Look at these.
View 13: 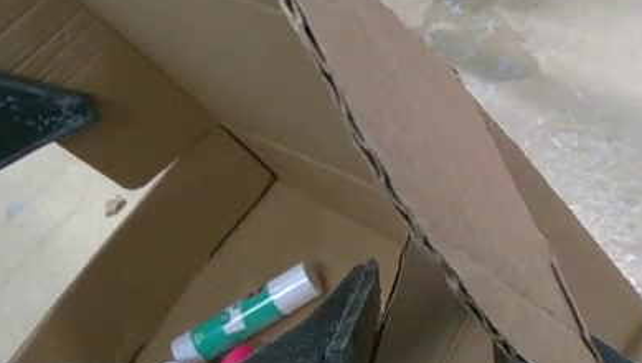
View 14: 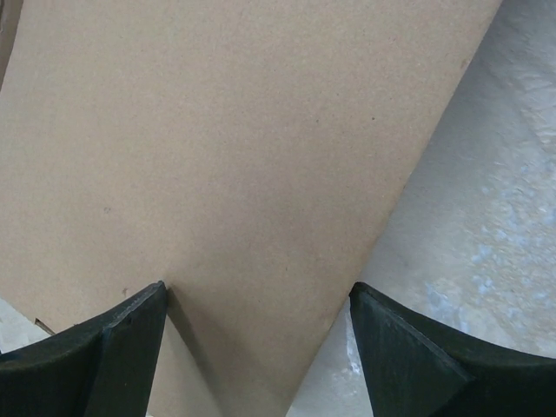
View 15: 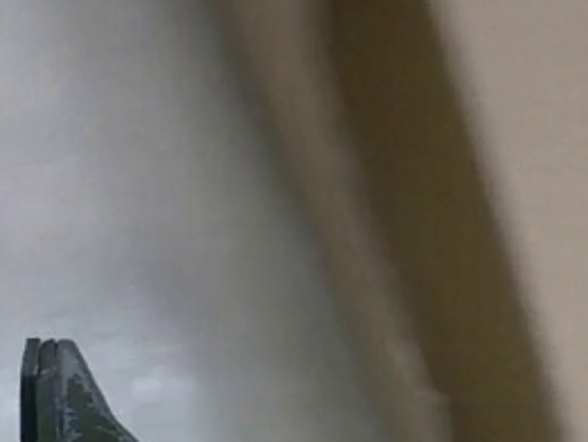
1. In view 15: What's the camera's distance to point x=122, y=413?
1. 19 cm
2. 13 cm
1
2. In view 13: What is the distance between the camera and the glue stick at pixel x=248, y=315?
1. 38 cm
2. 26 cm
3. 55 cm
1
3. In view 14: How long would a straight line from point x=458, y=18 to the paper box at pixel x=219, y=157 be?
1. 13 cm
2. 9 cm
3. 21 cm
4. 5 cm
2
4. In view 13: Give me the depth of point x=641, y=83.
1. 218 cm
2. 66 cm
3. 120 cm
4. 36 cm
4
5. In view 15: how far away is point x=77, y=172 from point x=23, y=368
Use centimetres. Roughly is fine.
4 cm
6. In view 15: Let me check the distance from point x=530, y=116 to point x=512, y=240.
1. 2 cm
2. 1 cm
1
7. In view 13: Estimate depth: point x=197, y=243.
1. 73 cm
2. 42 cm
2
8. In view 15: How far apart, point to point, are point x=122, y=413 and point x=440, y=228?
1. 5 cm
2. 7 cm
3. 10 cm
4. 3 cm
2
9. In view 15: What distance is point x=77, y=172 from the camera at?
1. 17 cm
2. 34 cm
1
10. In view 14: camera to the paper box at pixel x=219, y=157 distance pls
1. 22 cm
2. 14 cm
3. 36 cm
2
